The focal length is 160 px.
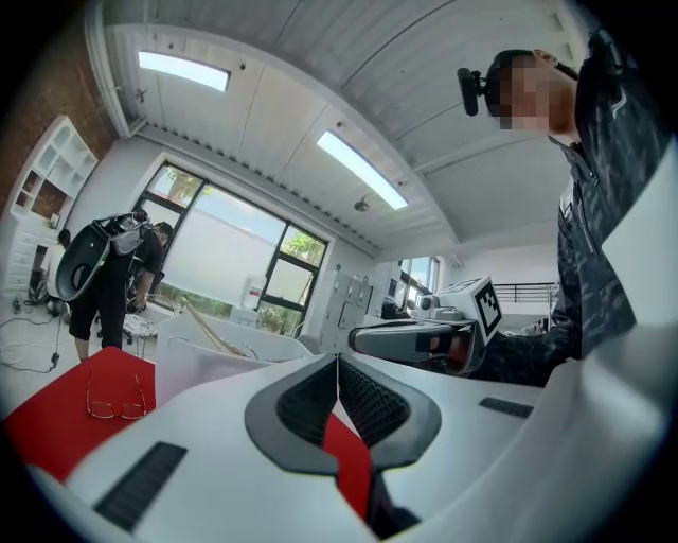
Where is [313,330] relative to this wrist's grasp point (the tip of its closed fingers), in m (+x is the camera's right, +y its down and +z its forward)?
(-0.476, 0.988, 2.635)

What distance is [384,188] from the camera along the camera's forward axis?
64.86 inches

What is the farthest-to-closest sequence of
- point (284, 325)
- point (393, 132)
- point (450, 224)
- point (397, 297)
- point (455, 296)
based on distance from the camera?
point (397, 297), point (284, 325), point (450, 224), point (393, 132), point (455, 296)

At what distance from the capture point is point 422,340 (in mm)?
139

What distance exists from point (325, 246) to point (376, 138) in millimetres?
2527

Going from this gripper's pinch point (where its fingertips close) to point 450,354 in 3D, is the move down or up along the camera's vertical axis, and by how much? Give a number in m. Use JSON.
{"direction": "down", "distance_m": 0.034}

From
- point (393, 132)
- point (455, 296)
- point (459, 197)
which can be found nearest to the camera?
point (455, 296)

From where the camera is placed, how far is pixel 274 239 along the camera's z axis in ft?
9.740

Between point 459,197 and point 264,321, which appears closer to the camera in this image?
point 459,197

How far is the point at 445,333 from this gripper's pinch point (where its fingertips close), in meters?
0.105

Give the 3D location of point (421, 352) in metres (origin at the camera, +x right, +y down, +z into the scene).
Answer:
(0.080, 0.079, 0.137)

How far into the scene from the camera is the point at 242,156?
1.964m

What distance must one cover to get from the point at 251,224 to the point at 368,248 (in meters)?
2.581

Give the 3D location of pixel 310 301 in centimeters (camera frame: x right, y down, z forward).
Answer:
(-58.6, 61.4, 324.6)

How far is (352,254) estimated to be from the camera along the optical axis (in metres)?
3.641

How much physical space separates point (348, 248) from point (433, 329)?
3.476m

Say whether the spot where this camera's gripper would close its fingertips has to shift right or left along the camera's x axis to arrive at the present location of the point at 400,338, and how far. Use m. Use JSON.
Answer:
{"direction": "right", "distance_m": 0.051}

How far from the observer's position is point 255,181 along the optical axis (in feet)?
7.632

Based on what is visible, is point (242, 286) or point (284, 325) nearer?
point (242, 286)

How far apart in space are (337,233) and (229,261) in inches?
84.71

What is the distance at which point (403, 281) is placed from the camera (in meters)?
4.937

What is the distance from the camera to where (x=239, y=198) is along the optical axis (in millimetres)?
2534

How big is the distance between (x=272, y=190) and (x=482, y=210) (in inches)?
131.94

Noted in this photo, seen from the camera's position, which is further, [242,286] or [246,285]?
[242,286]

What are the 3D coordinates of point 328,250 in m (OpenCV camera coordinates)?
(-0.223, -0.456, 3.408)

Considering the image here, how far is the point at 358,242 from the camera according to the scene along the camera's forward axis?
3607mm

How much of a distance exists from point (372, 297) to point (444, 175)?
98.35 inches
